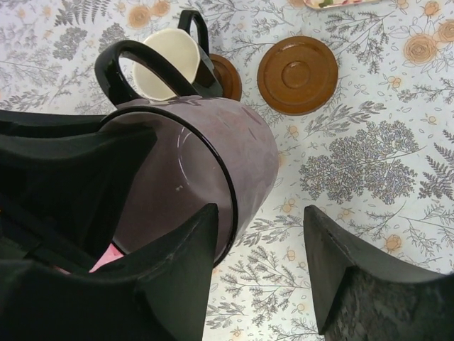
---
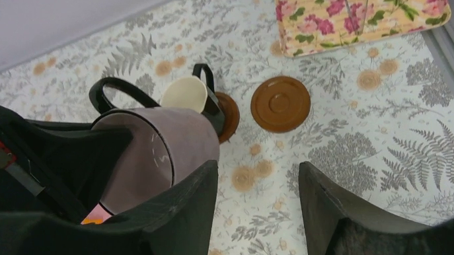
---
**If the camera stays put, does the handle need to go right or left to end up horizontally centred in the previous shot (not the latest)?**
Right

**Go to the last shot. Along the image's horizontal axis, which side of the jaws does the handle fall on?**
Left

